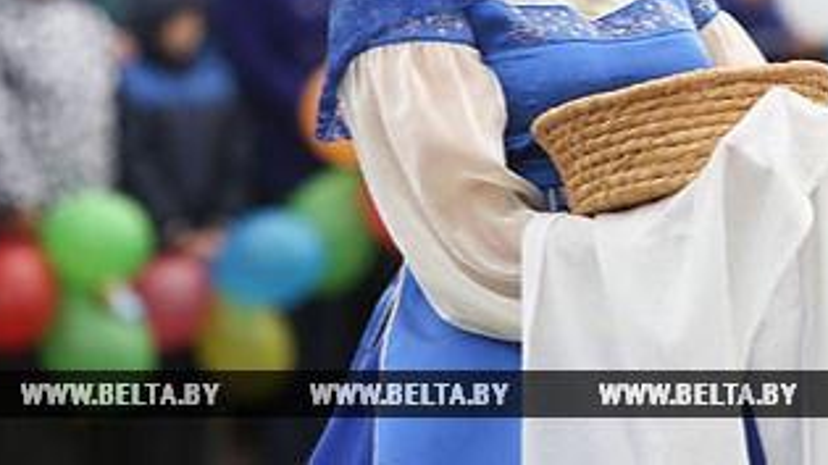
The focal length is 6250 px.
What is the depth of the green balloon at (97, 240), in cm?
1743.7
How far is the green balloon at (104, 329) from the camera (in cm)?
1759.4
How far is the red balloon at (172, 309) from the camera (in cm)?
1821.9
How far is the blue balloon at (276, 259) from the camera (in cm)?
1821.9
